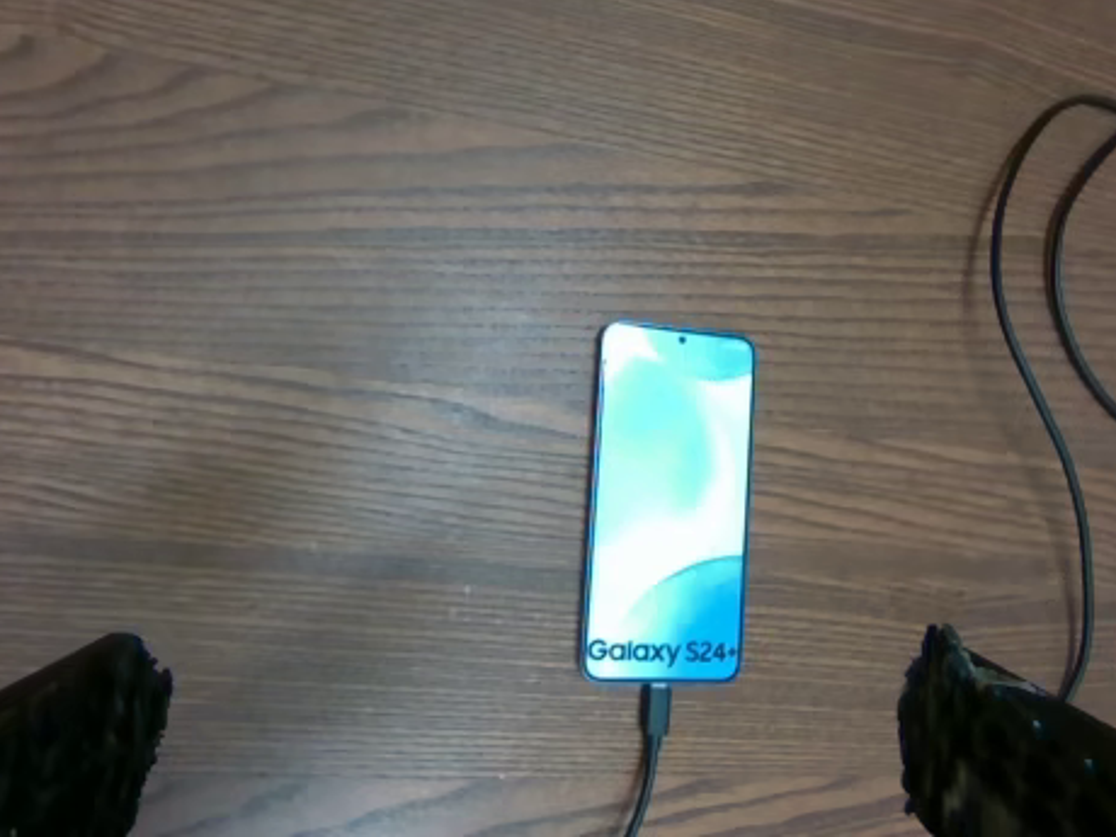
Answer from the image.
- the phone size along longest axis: 15.7 cm
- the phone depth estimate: 34.7 cm
